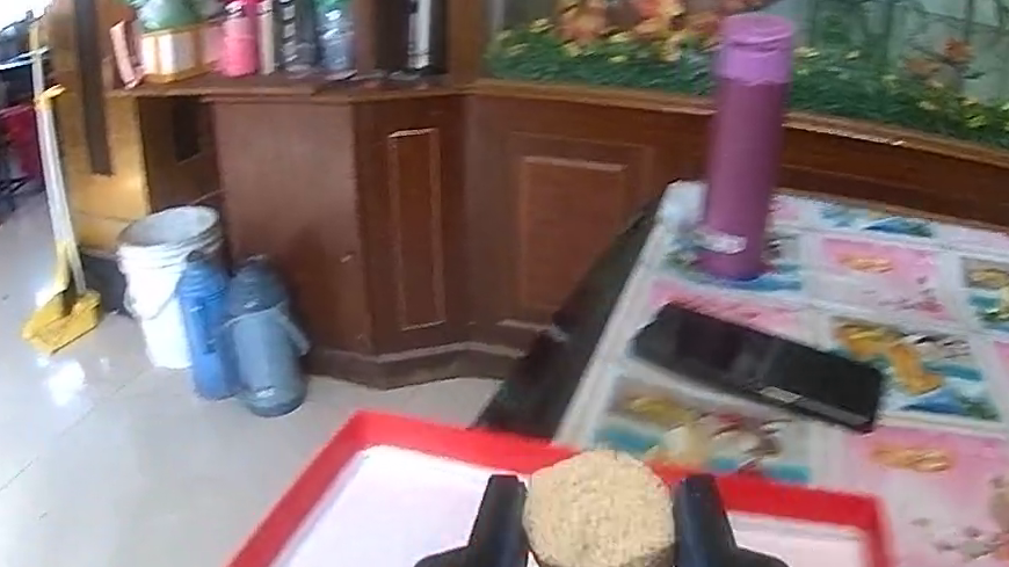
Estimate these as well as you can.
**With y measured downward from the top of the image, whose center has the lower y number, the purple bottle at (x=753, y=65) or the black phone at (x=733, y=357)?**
The purple bottle

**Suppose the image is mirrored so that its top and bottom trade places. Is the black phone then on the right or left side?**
Right

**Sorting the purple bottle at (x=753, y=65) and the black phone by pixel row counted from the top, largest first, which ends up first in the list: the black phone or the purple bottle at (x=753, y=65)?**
The black phone

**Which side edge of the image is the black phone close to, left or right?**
Right

